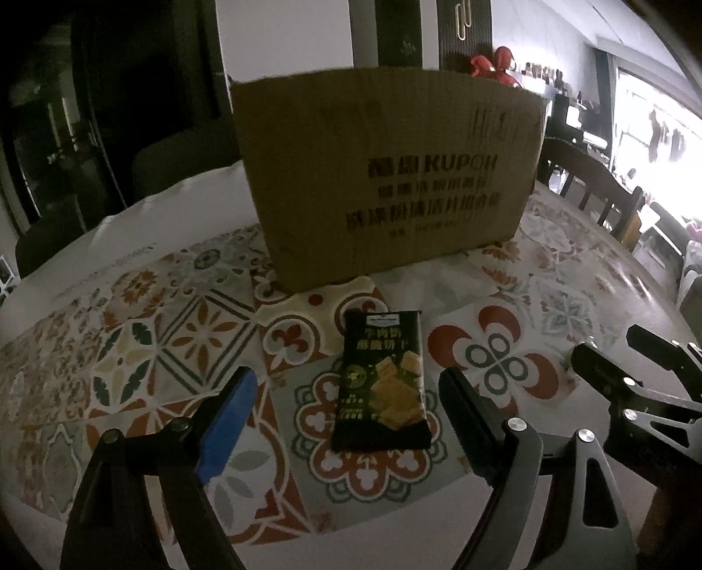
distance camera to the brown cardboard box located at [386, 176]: 14.8 cm.
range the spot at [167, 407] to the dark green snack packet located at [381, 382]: 14.0 cm.
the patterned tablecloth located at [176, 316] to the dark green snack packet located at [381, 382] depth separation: 5.6 cm.
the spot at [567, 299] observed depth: 17.8 cm.
